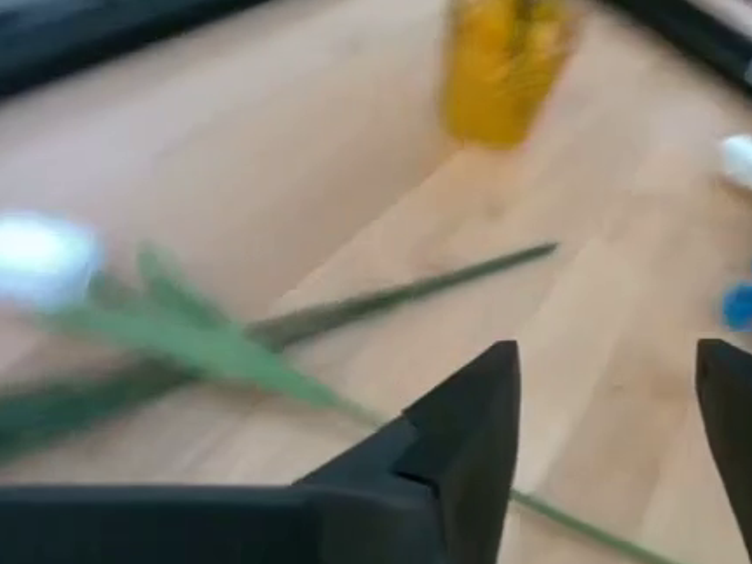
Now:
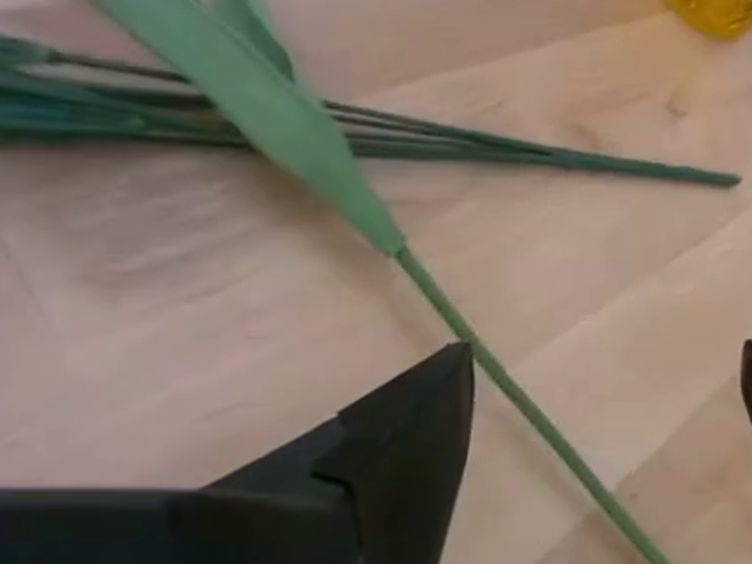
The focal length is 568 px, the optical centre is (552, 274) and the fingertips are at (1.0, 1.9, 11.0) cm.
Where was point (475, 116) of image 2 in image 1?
[352, 286]
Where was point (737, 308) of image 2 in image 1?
[586, 333]
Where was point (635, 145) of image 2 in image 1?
[474, 253]
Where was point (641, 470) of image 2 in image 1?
[552, 468]
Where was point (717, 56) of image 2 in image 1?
[514, 158]
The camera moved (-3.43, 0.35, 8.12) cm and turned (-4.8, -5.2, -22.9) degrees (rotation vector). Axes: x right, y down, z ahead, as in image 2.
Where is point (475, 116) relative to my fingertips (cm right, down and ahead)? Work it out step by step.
In image 1: (352, 286)
Lens distortion: small
Corrected for the turn = (352, 286) rotated by (4.8, 5.2, 22.9) degrees = (426, 173)
Parallax in y = 173 − 116 = 57 px
Pixels from centre = 173 − 274 = -101 px
Depth = (focal length × move down − pixels from centre × move ahead) ÷ parallax = (568 × 0.35 − (-101) × 8.12) ÷ 57 = (198.8 − (-820.12)) ÷ 57 = 1018.92 ÷ 57 = 17.9 cm
Right of the camera = (x − centre x) × depth ÷ focal length = (475 − 552) × 17.9 ÷ 568 = -2.4 cm
Down from the camera = (y − centre y) × depth ÷ focal length = (116 − 274) × 17.9 ÷ 568 = -5.0 cm
Offset = (right, down, depth) − fingertips = (-2.4, -5.0, 17.9) − (1.0, 1.9, 11.0) = (-3.4, -6.9, 6.9) cm
Would closing now pinch that exact spot? no
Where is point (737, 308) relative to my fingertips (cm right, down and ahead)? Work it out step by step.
In image 1: (586, 333)
Lens distortion: small
Corrected for the turn = (586, 333) rotated by (4.8, 5.2, 22.9) degrees = (620, 305)
Parallax in x = 620 − 737 = -117 px
Pixels from centre = 620 − 552 = 68 px
Depth = (focal length × move right − pixels from centre × move ahead) ÷ parallax = (568 × (-3.43) − 68 × 8.12) ÷ (-117) = (-1948.24 − 552.16) ÷ (-117) = -2500.4 ÷ (-117) = 21.4 cm
Right of the camera = (x − centre x) × depth ÷ focal length = (737 − 552) × 21.4 ÷ 568 = 7.0 cm
Down from the camera = (y − centre y) × depth ÷ focal length = (308 − 274) × 21.4 ÷ 568 = 1.3 cm
Offset = (right, down, depth) − fingertips = (7.0, 1.3, 21.4) − (1.0, 1.9, 11.0) = (6.0, -0.6, 10.4) cm
Would closing now pinch that exact spot? no
